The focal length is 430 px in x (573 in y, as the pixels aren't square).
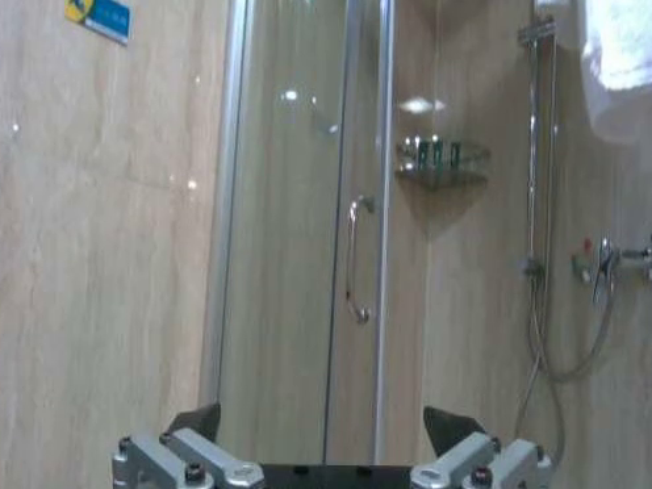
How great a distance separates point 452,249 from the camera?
1.526 m

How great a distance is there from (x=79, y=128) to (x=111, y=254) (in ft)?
0.634

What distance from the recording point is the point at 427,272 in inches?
62.26

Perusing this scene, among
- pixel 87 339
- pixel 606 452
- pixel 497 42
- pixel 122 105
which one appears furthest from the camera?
pixel 497 42

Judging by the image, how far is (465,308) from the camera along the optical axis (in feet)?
4.778

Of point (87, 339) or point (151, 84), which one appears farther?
point (151, 84)

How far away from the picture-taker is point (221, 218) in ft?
3.268

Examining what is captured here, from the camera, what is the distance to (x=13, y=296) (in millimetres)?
728

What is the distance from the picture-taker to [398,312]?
1.455 metres

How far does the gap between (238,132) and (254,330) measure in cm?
36.1

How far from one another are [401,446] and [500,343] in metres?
0.409

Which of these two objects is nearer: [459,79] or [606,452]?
[606,452]

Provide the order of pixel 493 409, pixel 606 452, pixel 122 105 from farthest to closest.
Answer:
pixel 493 409 → pixel 606 452 → pixel 122 105

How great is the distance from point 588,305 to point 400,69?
78.1cm

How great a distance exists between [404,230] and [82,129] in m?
1.028

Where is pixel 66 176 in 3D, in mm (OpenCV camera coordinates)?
(-499, -98, 798)

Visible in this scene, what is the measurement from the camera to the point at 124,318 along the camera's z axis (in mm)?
854

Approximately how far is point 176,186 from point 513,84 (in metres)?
1.108

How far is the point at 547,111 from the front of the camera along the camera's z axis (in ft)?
4.406

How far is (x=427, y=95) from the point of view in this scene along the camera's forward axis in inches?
64.41

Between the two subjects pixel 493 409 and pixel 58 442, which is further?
pixel 493 409

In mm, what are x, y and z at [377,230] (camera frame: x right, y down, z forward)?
(84, -17, 707)

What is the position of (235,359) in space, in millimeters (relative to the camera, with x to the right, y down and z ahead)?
(-213, 203, 991)
